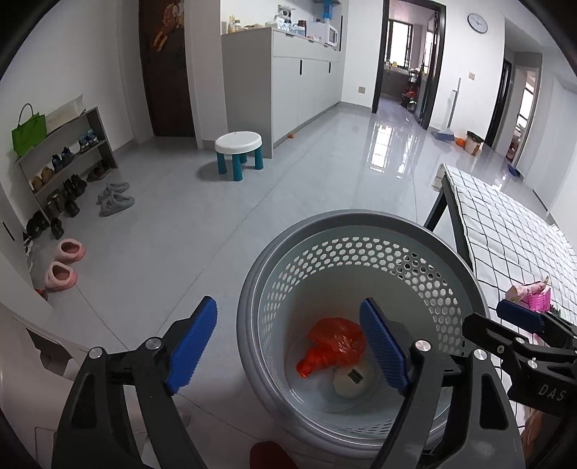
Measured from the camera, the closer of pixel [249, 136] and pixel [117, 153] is pixel [249, 136].
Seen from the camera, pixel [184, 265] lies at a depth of 77.1cm.
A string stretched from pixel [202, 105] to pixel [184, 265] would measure 113.2cm.
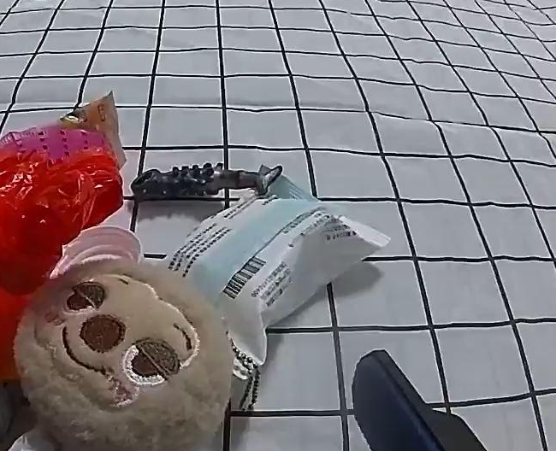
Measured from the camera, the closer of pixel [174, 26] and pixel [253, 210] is pixel [253, 210].
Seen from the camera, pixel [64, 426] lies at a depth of 13.3cm.
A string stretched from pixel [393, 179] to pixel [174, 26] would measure 22.2cm.
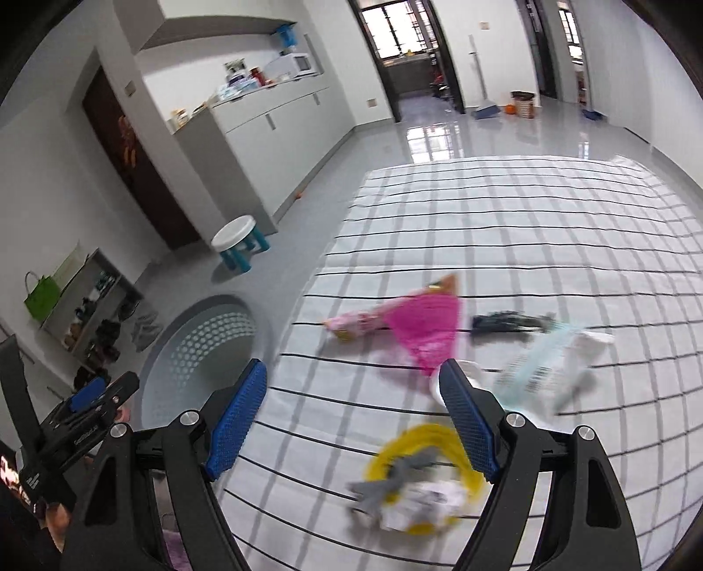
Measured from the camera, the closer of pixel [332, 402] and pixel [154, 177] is pixel [332, 402].
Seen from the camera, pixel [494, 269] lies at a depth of 25.7cm.
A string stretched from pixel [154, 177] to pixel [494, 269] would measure 235.4cm.
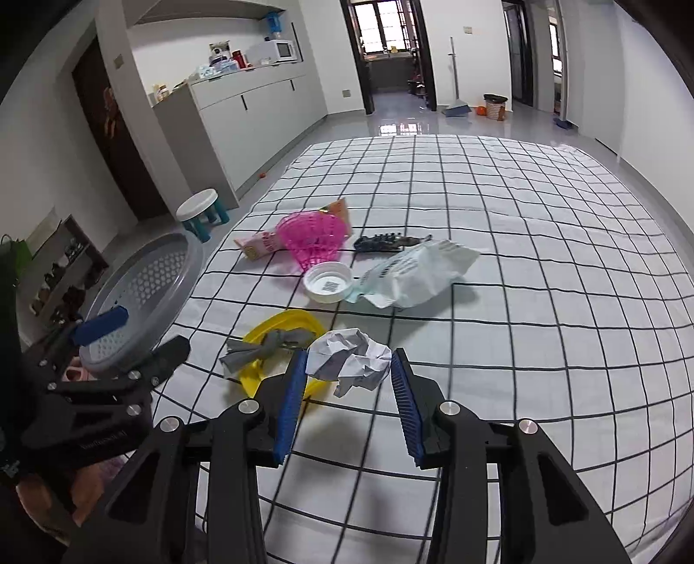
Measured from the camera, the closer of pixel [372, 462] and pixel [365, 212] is pixel [372, 462].
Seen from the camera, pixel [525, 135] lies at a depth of 169.8cm.
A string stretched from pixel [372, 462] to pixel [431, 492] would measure 4.2cm.
